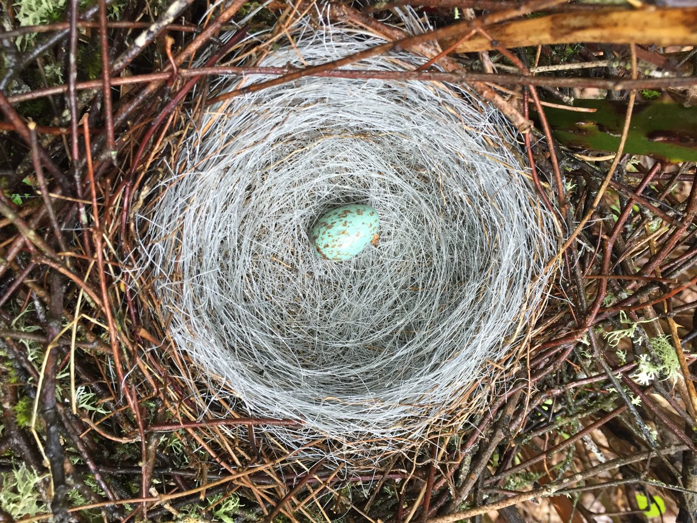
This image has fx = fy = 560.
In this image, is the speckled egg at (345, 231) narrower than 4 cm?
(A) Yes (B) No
A

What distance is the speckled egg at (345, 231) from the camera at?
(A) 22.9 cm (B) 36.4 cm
A

